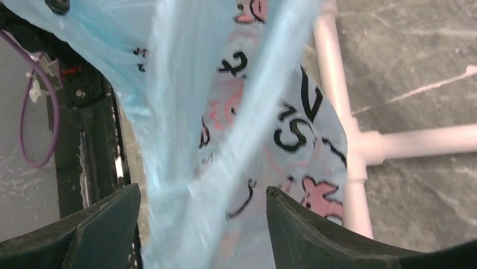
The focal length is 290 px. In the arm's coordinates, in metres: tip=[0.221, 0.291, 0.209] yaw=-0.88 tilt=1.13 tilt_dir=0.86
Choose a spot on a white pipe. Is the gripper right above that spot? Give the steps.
White pipe: pixel (458, 139)
Going straight down, the gripper lands at: (263, 210)
Offset right in the image ≈ 0.189 m
Offset up in the image ≈ 0.061 m
Image right, in the arm's axes = (cos(yaw), sin(yaw)) = (cos(-0.88), sin(-0.88)) = (0.637, -0.771)
Image up, in the arm's axes = (-sin(yaw), cos(yaw)) = (0.771, 0.637)
Move = offset right × image right + offset up × image up = 0.189 × (0.637, -0.771) + 0.061 × (0.771, 0.637) = (0.167, -0.107) m
Goal = tip + move = (0.221, 0.291) + (0.167, -0.107) = (0.388, 0.184) m
Length of the move = √(0.167² + (-0.107)²) = 0.198 m
Lined up (within 0.02 m)? 0.198 ≥ 0.02, so no
